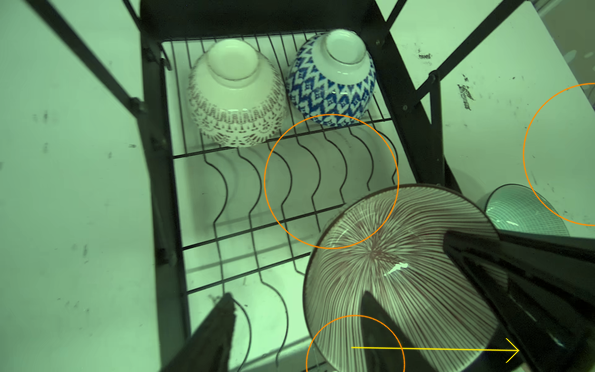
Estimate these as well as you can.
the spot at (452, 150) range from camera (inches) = 12.4
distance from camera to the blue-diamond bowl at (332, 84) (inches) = 8.9
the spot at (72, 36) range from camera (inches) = 3.8
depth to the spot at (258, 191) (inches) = 9.7
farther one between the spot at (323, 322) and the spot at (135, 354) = spot at (135, 354)
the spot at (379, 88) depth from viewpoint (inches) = 11.6
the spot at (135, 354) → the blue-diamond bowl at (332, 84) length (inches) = 12.3
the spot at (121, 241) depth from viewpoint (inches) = 8.4
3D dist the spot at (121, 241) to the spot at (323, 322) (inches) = 8.4
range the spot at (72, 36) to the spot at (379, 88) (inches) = 11.9
